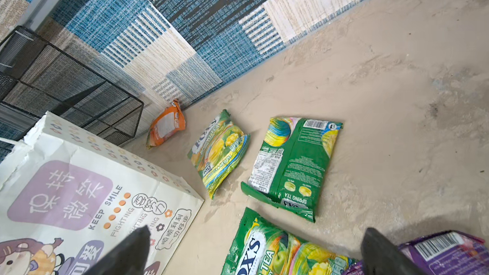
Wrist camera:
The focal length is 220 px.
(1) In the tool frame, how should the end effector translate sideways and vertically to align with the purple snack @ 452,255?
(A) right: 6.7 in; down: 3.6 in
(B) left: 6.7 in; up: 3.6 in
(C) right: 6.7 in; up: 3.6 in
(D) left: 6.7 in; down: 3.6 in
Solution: A
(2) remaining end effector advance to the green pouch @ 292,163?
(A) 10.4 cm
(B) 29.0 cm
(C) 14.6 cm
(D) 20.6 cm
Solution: D
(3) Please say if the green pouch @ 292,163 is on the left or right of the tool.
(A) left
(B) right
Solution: B
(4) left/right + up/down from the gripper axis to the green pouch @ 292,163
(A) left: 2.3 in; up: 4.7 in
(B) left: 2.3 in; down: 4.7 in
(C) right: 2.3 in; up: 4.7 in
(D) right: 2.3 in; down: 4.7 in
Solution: D
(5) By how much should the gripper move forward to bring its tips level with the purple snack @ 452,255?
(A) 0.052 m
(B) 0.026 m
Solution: A
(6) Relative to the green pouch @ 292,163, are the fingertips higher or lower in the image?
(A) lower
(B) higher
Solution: A
